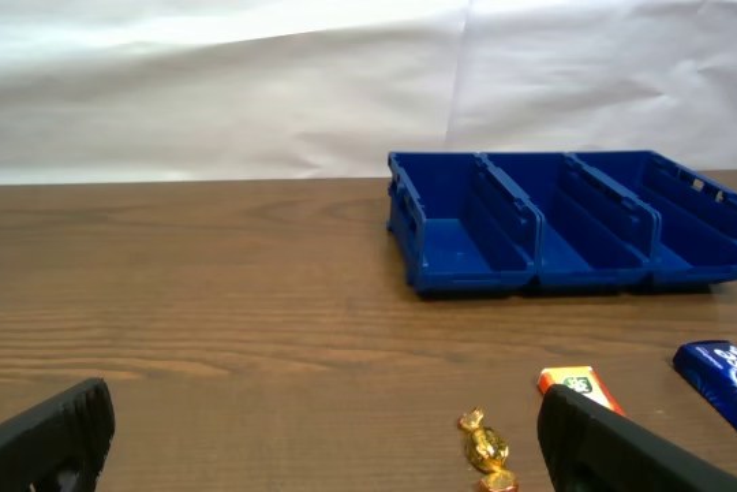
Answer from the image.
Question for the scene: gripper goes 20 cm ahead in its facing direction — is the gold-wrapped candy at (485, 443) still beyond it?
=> no
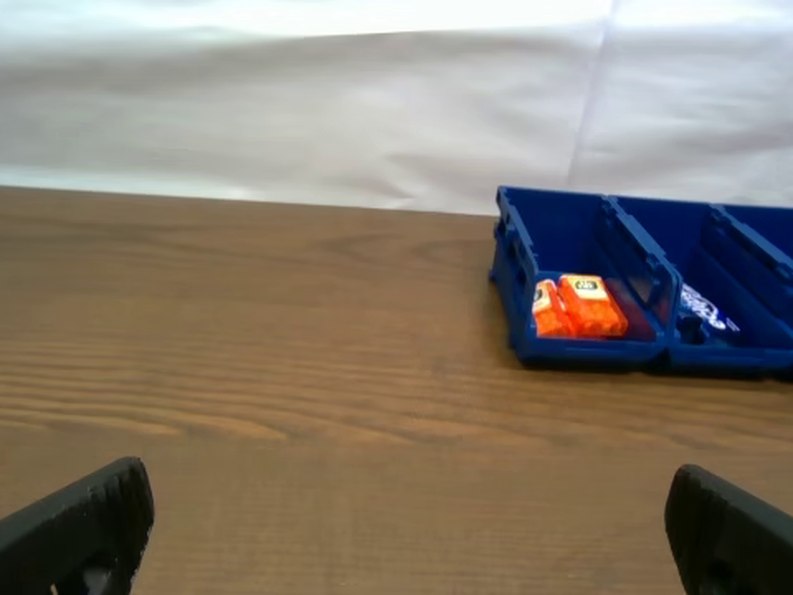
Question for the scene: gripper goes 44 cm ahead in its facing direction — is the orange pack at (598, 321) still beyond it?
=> no
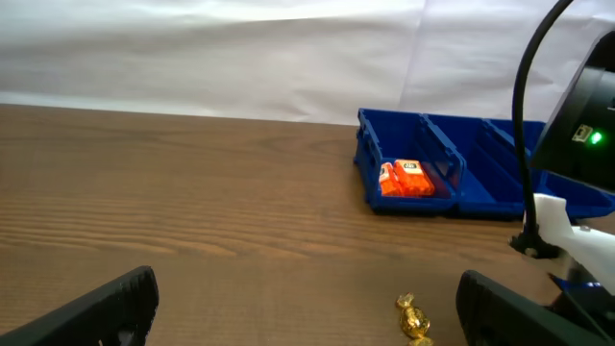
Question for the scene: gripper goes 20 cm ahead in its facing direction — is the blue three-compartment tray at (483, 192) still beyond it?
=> yes
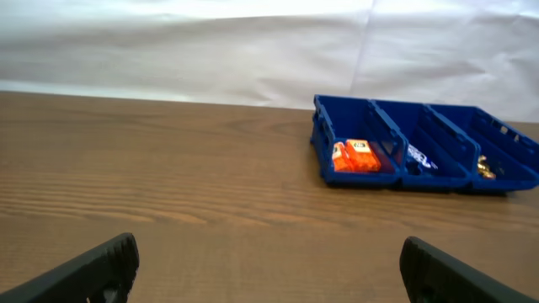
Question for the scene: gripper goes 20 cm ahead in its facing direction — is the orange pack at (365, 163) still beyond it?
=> yes
